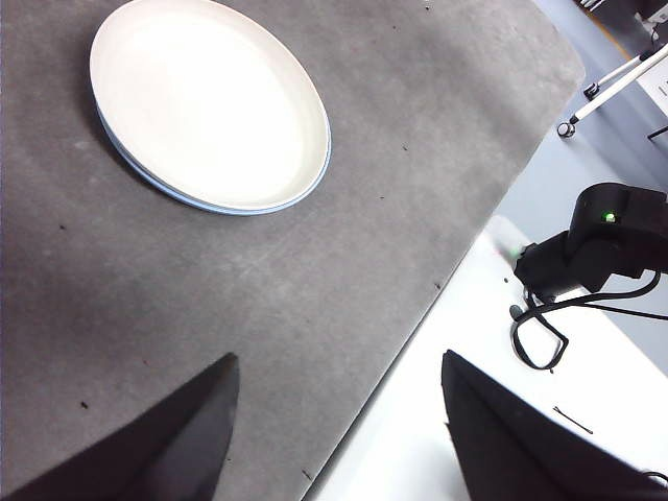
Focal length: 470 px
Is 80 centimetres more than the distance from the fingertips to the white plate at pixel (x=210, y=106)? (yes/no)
Yes

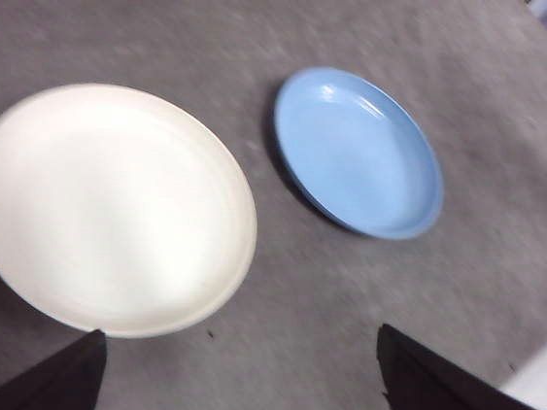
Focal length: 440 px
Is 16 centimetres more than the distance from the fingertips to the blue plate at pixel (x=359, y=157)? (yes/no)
No

